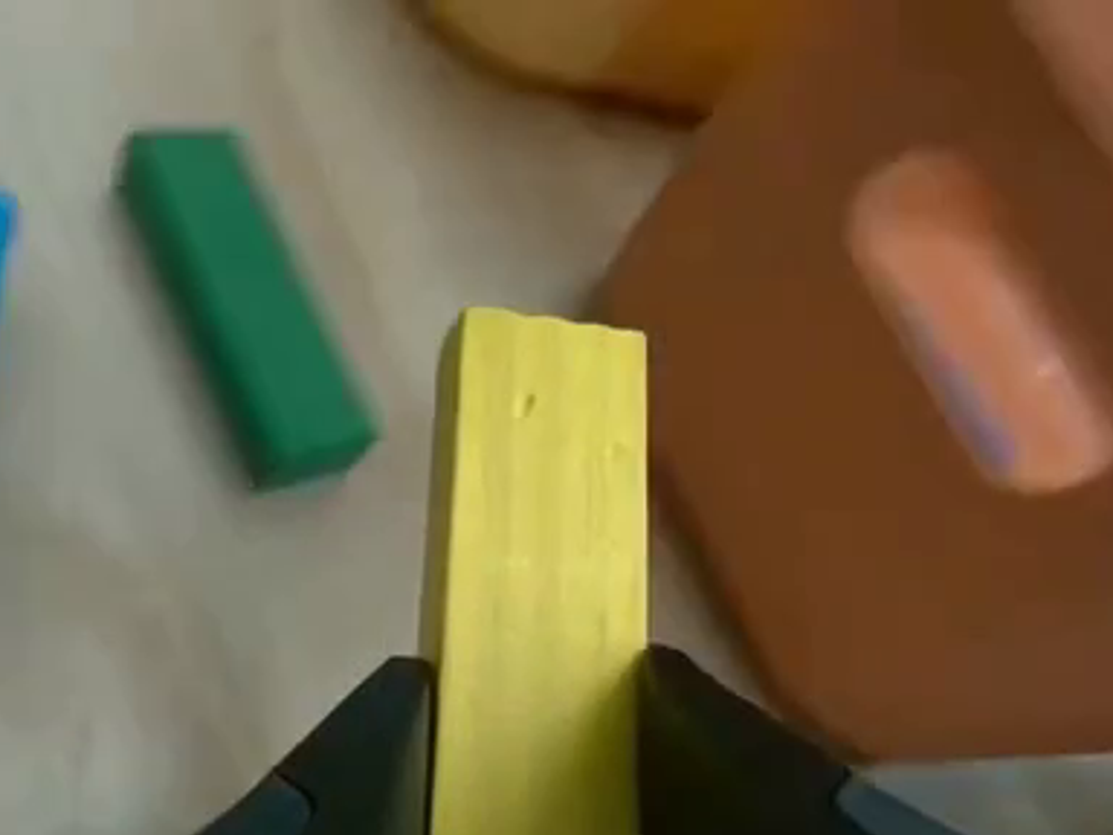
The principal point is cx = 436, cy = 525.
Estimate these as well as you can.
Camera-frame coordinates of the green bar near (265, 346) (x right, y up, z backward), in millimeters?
(-33, 33, -177)
